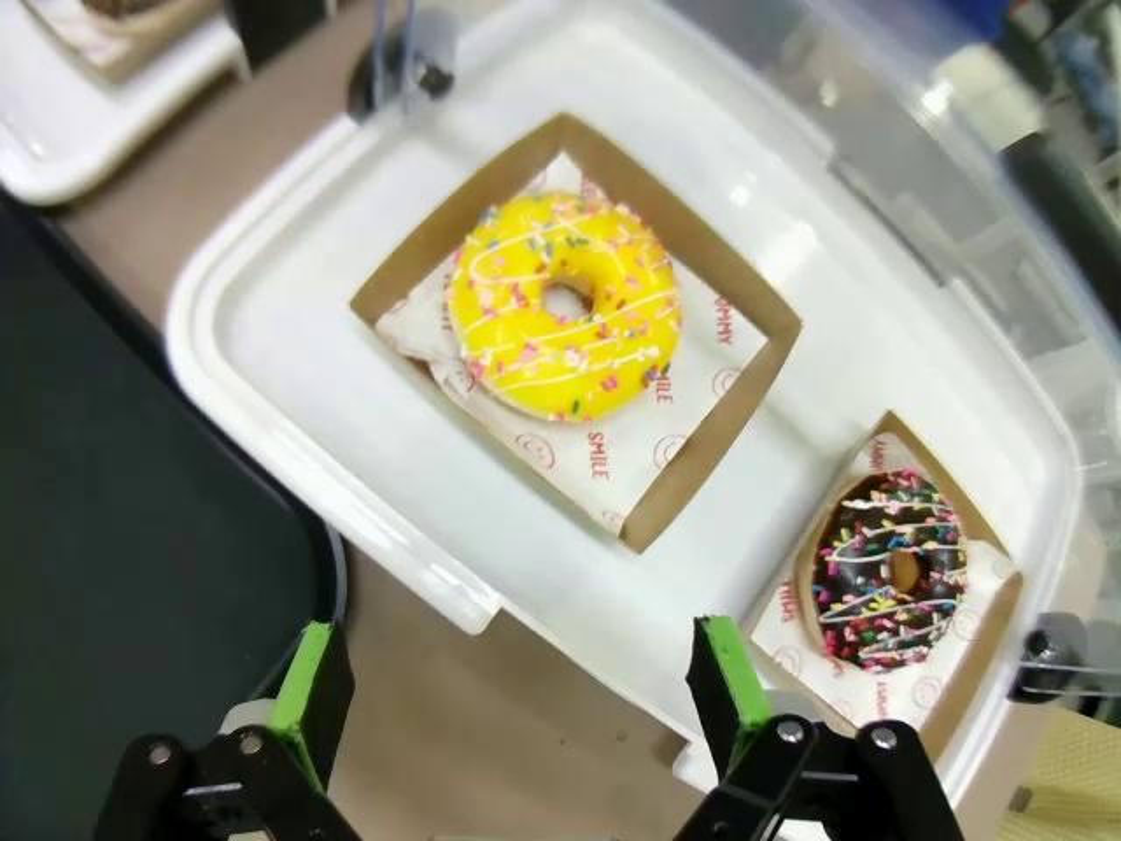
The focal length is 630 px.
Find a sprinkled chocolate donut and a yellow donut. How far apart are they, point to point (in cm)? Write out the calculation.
Sprinkled chocolate donut: pixel (888, 565), depth: about 24.7 cm
Yellow donut: pixel (557, 368), depth: about 22.6 cm
Gap across the image: about 16.5 cm
Depth gap = 24.7 - 22.6 = 2.1 cm
Straight-line distance = sqrt(gap across the image^2 + depth gap^2) = sqrt(16.5^2 + 2.1^2) = 16.6 cm
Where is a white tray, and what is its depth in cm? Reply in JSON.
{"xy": [274, 354], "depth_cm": 23.3}
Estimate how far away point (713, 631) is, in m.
0.122
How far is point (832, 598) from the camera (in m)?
0.244
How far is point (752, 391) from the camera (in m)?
0.259
